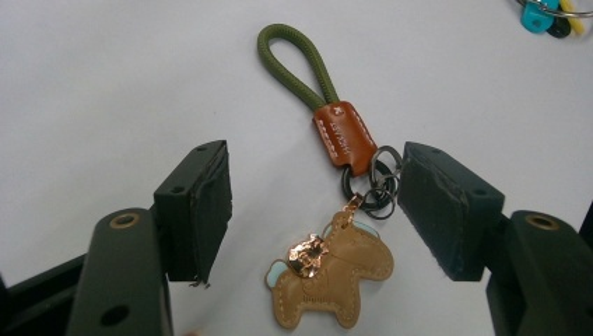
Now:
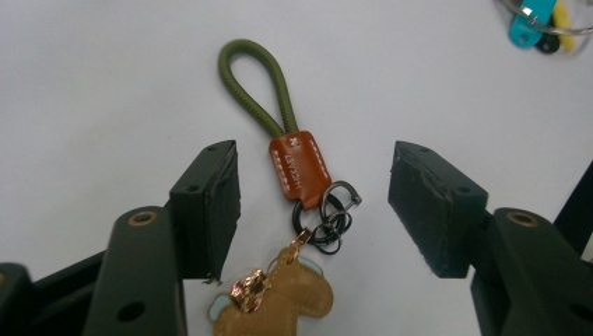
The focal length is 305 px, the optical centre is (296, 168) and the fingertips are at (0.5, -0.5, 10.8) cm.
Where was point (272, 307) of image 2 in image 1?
[331, 271]
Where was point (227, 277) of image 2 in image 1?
[280, 246]
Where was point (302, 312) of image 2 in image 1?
[363, 276]
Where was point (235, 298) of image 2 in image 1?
[293, 263]
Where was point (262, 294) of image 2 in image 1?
[320, 258]
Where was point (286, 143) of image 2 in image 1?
[330, 112]
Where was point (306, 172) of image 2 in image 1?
[352, 139]
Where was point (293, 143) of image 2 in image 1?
[337, 112]
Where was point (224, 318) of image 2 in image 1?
[283, 284]
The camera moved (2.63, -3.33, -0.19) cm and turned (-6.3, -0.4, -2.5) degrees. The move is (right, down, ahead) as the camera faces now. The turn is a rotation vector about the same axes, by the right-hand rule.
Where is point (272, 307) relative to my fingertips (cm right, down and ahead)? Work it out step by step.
Match in image 1: (331, 271)
Lens distortion: small
With the camera's turn undone = (331, 271) rotated by (6.3, 0.4, 2.5) degrees = (328, 236)
Disparity in y = 236 - 307 = -71 px
Pixels from centre = 236 - 168 = 68 px
Depth = (focal length × move down - pixels from centre × move ahead) / disparity = (305 × (-3.33) - 68 × (-0.19)) / (-71) = (-1015.65 - (-12.92)) / (-71) = -1002.73 / (-71) = 14.1 cm
Right of the camera = (x - centre x) × depth / focal length = (272 - 296) × 14.1 / 305 = -1.1 cm
Down from the camera = (y - centre y) × depth / focal length = (307 - 168) × 14.1 / 305 = 6.4 cm
From the fingertips = (right, down, depth) - fingertips = (-1.1, 6.4, 14.1) - (0.5, -0.5, 10.8) = (-1.6, 6.9, 3.3) cm
Between the fingers? no
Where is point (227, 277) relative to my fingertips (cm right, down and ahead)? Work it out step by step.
Match in image 1: (280, 246)
Lens distortion: small
With the camera's turn undone = (280, 246) rotated by (6.3, 0.4, 2.5) degrees = (280, 210)
Disparity in y = 210 - 277 = -67 px
Pixels from centre = 210 - 168 = 42 px
Depth = (focal length × move down - pixels from centre × move ahead) / disparity = (305 × (-3.33) - 42 × (-0.19)) / (-67) = (-1015.65 - (-7.98)) / (-67) = -1007.67 / (-67) = 15.0 cm
Right of the camera = (x - centre x) × depth / focal length = (227 - 296) × 15.0 / 305 = -3.4 cm
Down from the camera = (y - centre y) × depth / focal length = (277 - 168) × 15.0 / 305 = 5.4 cm
From the fingertips = (right, down, depth) - fingertips = (-3.4, 5.4, 15.0) - (0.5, -0.5, 10.8) = (-3.9, 5.9, 4.2) cm
Between the fingers? no
